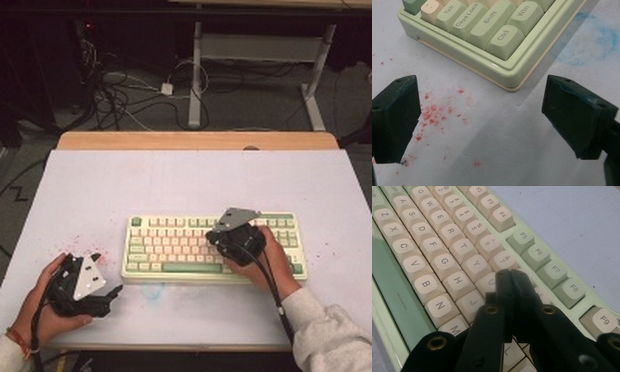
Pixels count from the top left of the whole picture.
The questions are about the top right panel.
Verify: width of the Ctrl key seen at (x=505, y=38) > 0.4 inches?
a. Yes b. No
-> a. Yes
